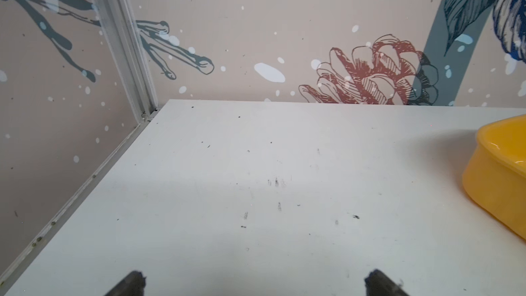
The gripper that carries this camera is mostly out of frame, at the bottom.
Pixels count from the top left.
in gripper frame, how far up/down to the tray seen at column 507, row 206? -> 56 millimetres down
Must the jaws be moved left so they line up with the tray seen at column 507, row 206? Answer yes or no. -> no
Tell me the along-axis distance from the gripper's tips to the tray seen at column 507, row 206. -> about 111 millimetres
